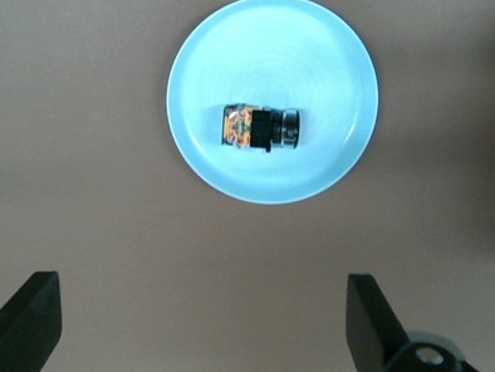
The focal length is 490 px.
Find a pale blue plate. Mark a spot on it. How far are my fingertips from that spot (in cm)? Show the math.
Where the fingertips would meet: pixel (203, 300), depth ~ 16.4 cm
Pale blue plate: pixel (268, 50), depth ~ 43.6 cm
Forward = object depth - fingertip depth = 43.6 - 16.4 = 27.2 cm
Right of the fingertips ~ 4.1 cm
Down from the fingertips ~ -12.0 cm
Distance = sqrt(forward**2 + right**2 + down**2) = sqrt(27.2**2 + 4.1**2 + (-12.0)**2) = 30.0 cm
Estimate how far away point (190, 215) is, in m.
0.469
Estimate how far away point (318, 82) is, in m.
0.439
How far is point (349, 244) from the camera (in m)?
0.471
